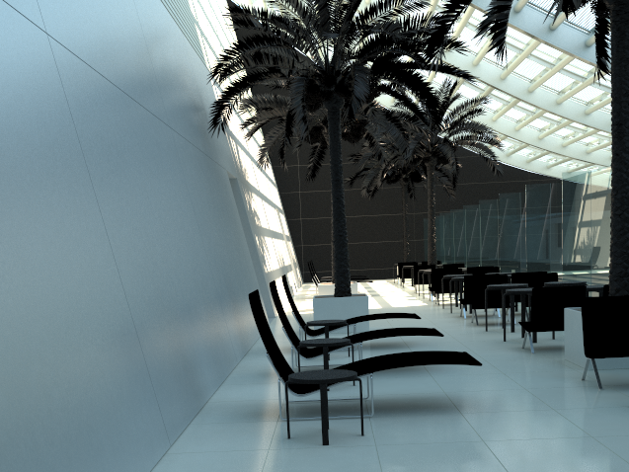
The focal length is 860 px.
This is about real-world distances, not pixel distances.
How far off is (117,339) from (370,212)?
34.9m

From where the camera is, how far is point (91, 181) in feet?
22.1

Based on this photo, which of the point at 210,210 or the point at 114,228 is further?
the point at 210,210

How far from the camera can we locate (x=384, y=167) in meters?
30.0

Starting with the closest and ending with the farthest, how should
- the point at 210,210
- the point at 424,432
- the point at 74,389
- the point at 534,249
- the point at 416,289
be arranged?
the point at 74,389
the point at 424,432
the point at 210,210
the point at 534,249
the point at 416,289

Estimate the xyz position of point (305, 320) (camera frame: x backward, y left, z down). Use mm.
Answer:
(-18753, 196, 1842)

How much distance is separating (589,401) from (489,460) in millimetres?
2428

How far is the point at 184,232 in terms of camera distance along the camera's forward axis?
10407 mm

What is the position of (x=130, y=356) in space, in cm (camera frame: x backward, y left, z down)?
(-632, 136, 89)

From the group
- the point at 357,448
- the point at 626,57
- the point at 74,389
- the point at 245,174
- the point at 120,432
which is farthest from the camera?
the point at 245,174

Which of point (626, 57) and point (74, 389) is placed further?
point (626, 57)

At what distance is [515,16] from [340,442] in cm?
1747

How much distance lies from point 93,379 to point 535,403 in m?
4.35

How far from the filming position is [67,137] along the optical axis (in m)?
6.43

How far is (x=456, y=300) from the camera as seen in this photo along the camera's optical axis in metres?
20.7

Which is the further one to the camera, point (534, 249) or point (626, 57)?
point (534, 249)

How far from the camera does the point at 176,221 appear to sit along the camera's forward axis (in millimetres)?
10068

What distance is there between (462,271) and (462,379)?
49.4 ft

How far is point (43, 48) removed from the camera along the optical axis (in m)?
6.53

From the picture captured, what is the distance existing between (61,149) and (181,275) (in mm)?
3373

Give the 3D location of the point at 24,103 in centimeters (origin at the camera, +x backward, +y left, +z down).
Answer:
(-564, 184, -83)

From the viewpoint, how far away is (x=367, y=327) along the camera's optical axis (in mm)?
15477

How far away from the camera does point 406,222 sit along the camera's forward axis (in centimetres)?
3751
